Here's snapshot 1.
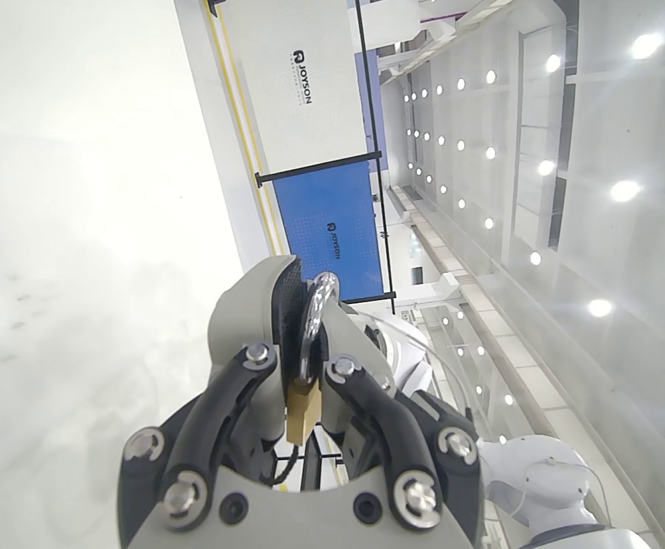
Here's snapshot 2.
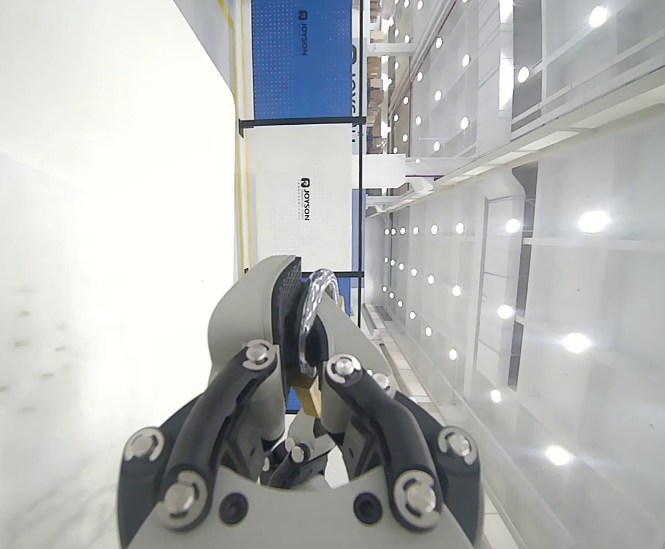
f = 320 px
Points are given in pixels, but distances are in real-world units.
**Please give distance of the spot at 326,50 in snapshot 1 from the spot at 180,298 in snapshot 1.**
Close to 8.7 feet.

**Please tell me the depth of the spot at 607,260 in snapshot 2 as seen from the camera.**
Somewhere near 15.8 feet.

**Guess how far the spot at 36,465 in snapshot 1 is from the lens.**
Around 0.6 feet.

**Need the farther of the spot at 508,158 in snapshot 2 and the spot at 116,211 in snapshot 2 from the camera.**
That would be the spot at 508,158 in snapshot 2.

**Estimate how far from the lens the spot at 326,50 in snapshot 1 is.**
Estimated at 7.9 feet.

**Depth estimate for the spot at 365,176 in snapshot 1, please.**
Roughly 9.4 feet.

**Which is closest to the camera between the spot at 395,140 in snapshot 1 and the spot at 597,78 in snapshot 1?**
Going with the spot at 597,78 in snapshot 1.

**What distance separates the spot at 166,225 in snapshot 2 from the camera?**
About 1.1 feet.

